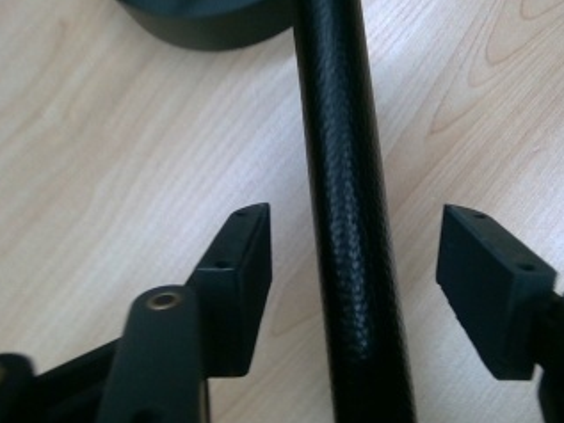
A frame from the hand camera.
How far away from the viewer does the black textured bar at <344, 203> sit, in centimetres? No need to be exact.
Depth: 9 centimetres.
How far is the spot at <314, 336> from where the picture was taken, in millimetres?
Approximately 189 millimetres.
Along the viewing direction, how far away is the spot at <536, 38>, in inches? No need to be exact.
It's 7 inches away.
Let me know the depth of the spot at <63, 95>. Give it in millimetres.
Maybe 245 millimetres.
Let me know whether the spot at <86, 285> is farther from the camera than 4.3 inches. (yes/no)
yes
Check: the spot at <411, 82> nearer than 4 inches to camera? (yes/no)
no
